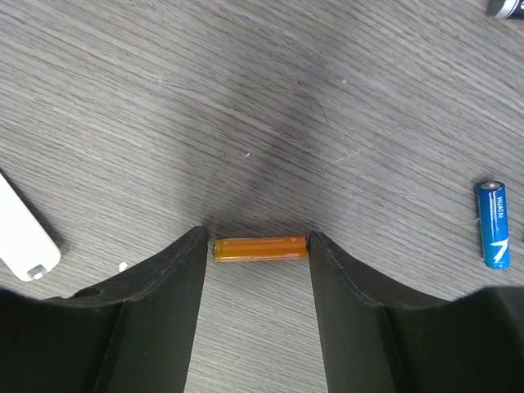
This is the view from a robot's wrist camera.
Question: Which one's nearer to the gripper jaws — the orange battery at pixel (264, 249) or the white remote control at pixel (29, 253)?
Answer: orange battery

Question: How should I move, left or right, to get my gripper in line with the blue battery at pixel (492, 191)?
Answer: right

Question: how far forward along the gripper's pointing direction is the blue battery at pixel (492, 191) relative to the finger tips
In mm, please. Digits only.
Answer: 7

